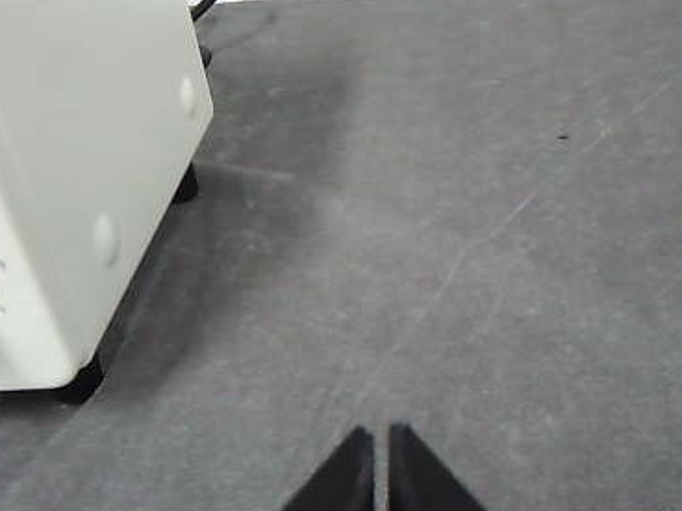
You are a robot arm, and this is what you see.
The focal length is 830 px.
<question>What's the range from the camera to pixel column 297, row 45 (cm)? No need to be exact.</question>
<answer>Somewhere near 61 centimeters.</answer>
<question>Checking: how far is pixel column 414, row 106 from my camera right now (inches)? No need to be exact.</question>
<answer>Pixel column 414, row 106 sits about 20 inches away.</answer>
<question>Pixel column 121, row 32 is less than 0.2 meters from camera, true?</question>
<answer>no</answer>
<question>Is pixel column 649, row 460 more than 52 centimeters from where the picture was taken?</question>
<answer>no</answer>
